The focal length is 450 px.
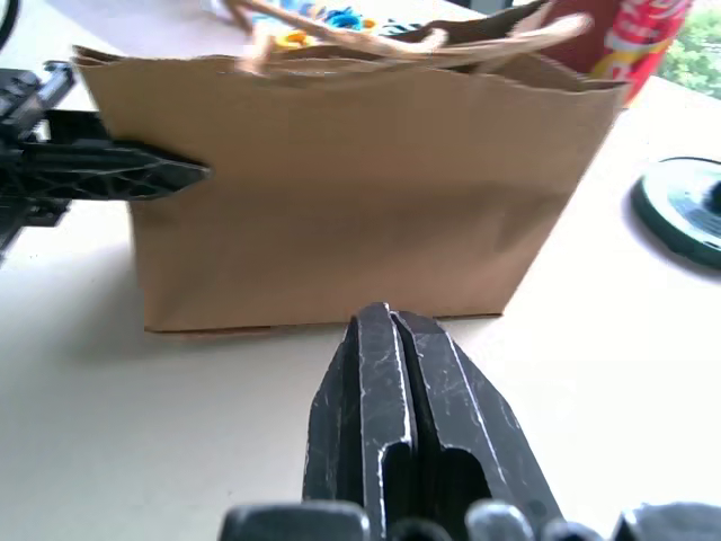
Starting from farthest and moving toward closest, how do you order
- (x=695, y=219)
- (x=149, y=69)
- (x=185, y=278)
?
(x=695, y=219) → (x=185, y=278) → (x=149, y=69)

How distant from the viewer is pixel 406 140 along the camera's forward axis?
0.17 m

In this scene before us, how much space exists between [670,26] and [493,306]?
0.34 metres

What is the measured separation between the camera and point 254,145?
16.8 centimetres

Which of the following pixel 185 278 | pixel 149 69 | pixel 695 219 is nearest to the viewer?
pixel 149 69

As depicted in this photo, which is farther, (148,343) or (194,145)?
(148,343)

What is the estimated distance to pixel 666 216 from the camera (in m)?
0.30

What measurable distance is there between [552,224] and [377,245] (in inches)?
3.43

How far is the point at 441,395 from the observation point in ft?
0.21

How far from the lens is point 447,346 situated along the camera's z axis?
74 millimetres

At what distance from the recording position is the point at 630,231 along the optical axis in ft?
1.02

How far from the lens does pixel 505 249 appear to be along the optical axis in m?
0.22

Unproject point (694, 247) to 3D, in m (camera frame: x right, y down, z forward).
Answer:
(0.228, -0.016, 0.294)

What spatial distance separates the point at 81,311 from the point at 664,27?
1.638ft

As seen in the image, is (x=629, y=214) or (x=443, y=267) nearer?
(x=443, y=267)

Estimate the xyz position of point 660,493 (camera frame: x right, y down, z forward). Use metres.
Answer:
(0.135, 0.098, 0.193)

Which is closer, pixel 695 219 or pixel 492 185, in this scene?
pixel 492 185

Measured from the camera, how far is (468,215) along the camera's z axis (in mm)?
205

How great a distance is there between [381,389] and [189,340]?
0.615ft

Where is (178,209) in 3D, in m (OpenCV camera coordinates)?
(-0.074, -0.026, 0.188)

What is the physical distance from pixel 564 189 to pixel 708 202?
201mm

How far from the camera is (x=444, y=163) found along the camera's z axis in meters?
0.18

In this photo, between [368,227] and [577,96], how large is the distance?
9.6 centimetres
